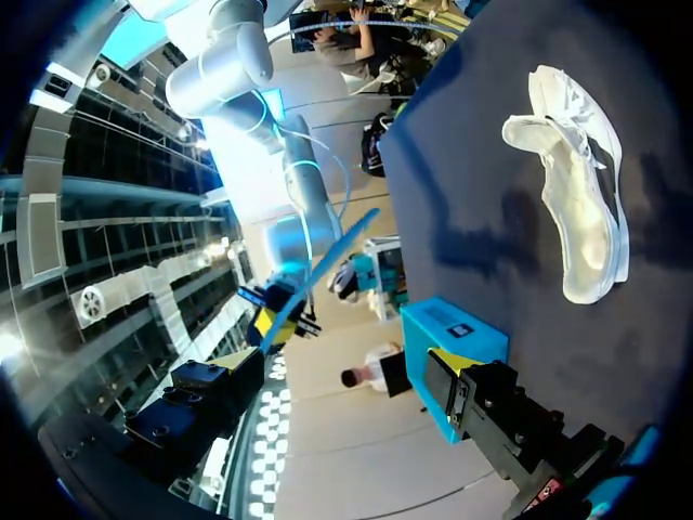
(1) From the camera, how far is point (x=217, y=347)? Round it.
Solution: Its depth is about 505 cm.
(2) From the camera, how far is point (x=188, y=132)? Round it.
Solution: Its depth is about 443 cm.
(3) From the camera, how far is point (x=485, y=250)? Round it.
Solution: Its depth is about 44 cm.
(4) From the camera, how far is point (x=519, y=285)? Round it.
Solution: Its depth is about 35 cm.
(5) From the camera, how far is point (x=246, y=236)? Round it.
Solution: Its depth is about 223 cm.
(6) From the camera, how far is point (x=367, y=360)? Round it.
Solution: Its depth is about 229 cm.
